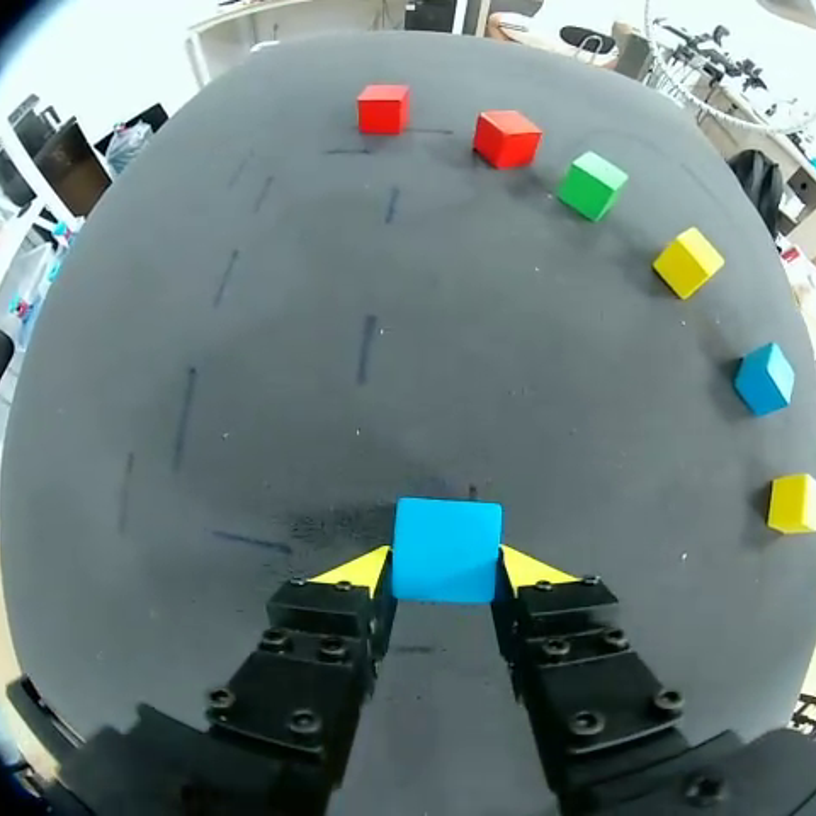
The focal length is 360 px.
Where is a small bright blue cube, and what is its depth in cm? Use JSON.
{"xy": [447, 543], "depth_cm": 9.6}
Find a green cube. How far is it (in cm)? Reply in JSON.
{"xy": [590, 187], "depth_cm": 16.6}
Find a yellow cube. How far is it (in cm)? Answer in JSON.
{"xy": [689, 262], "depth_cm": 15.6}
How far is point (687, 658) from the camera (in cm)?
12.4
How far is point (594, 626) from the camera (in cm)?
6.7
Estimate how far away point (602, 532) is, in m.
0.14
